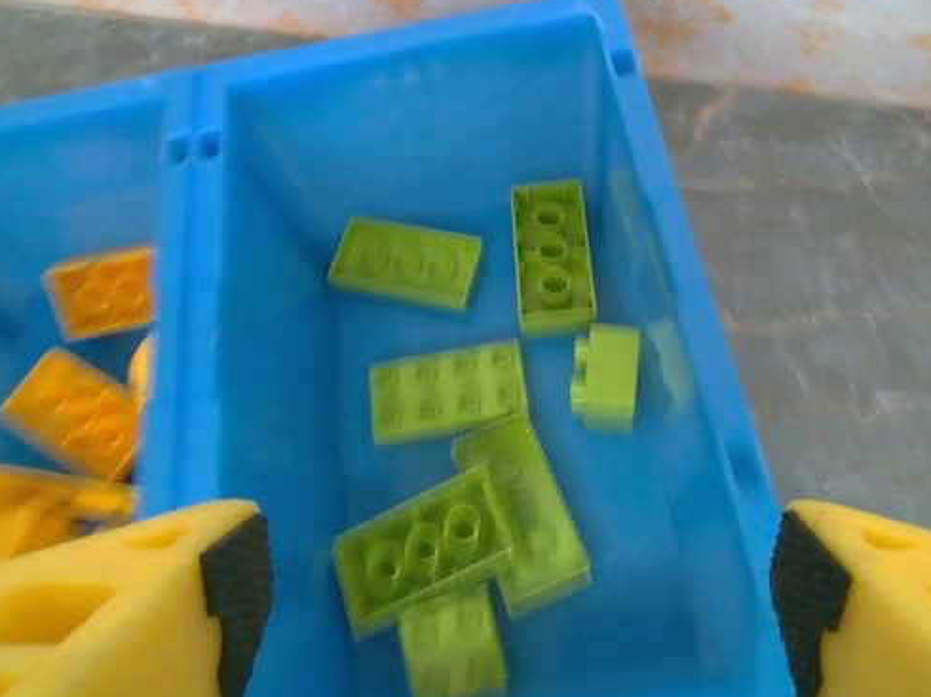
Question: Keeping the gripper fixed, which way in the image must the green brick at pixel <445, 394> be moved to line up with it: left or right?
Answer: right

Question: Of the green lego at pixel <551, 566> and the small green block at pixel <424, 266>, which is closer to the fingertips on the gripper?
Answer: the green lego

Question: Will moving the gripper forward by 5 inches overshoot the green brick at pixel <445, 394> at the fingertips? Reply YES or NO.
Answer: NO

